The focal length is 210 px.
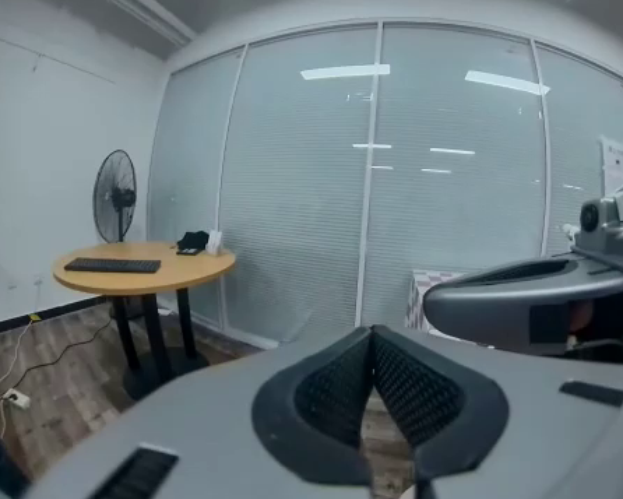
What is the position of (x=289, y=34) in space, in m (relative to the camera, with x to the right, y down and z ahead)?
(-0.271, -1.581, 1.144)

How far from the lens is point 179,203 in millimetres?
1737

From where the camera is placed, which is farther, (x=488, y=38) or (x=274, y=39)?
(x=274, y=39)

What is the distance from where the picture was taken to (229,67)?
1.393m

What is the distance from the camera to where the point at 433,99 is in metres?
0.872

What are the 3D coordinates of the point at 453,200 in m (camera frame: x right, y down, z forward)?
(0.750, -0.251, 0.937)

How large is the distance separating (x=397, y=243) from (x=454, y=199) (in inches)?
16.04

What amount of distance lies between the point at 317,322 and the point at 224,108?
1.712 m

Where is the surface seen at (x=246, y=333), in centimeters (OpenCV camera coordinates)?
(-50.7, 63.8, 162.5)

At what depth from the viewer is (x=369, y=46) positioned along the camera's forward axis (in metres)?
0.951

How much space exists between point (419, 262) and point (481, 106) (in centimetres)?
99.1

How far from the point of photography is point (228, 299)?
64.63 inches

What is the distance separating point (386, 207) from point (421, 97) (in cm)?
69.6

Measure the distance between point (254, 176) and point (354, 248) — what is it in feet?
2.674

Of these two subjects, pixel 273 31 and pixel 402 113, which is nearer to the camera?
pixel 402 113

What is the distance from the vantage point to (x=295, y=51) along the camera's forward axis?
3.782 ft

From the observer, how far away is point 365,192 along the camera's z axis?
111.7 cm

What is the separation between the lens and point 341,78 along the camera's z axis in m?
1.062

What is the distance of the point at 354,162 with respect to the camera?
1.116 metres

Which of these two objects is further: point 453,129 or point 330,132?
point 330,132

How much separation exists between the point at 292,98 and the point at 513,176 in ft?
4.800
